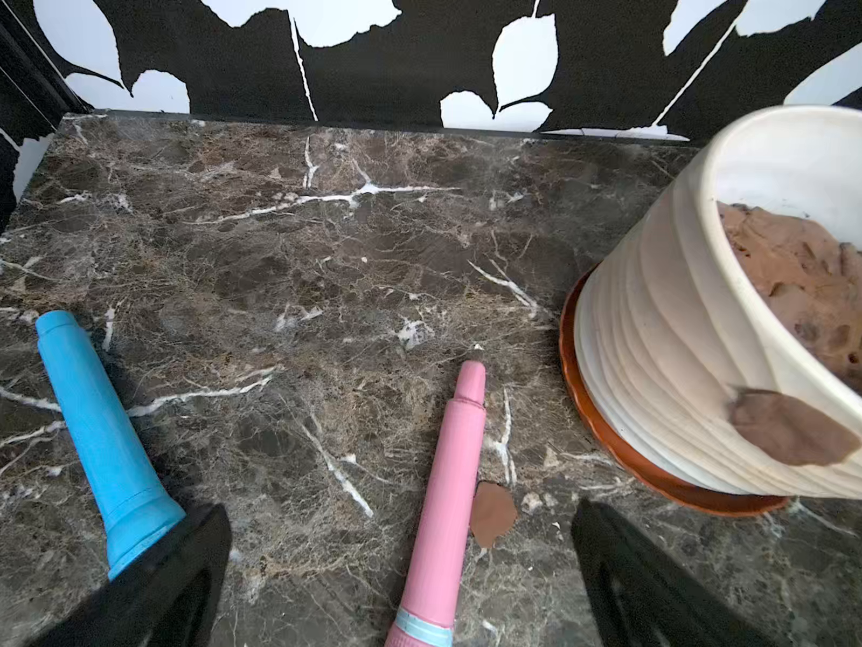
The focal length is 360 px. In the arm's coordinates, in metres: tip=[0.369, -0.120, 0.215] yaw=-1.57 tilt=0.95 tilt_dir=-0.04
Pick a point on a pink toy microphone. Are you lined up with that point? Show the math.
Pink toy microphone: pixel (422, 625)
Spot straight below the gripper: (384, 514)
Gap right in the image ≈ 0.023 m
Gap up in the image ≈ -0.055 m
Image right, in the arm's axes = (cos(yaw), sin(yaw)) = (cos(-1.57), sin(-1.57)) = (0.001, -1.000)
Image up, in the arm's axes = (-sin(yaw), cos(yaw)) = (1.000, 0.001)
Move = gap right × image right + gap up × image up = 0.023 × (0.001, -1.000) + (-0.055) × (1.000, 0.001) = (-0.055, -0.023) m
Goal = tip + move = (0.369, -0.120) + (-0.055, -0.023) = (0.314, -0.143) m
Length of the move = √((-0.055)² + (-0.023)²) = 0.060 m
Lined up (within 0.02 m)? 0.060 ≥ 0.02, so no
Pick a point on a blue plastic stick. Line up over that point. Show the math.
Blue plastic stick: pixel (138, 508)
Spot straight below the gripper: (384, 514)
Gap right in the image ≈ -0.157 m
Gap up in the image ≈ 0.003 m
Image right, in the arm's axes = (cos(yaw), sin(yaw)) = (cos(-1.57), sin(-1.57)) = (0.001, -1.000)
Image up, in the arm's axes = (-sin(yaw), cos(yaw)) = (1.000, 0.001)
Move = gap right × image right + gap up × image up = -0.157 × (0.001, -1.000) + 0.003 × (1.000, 0.001) = (0.003, 0.157) m
Goal = tip + move = (0.369, -0.120) + (0.003, 0.157) = (0.372, 0.037) m
Length of the move = √(0.003² + 0.157²) = 0.157 m
Lined up before the move (within 0.02 m)? 0.157 ≥ 0.02, so no
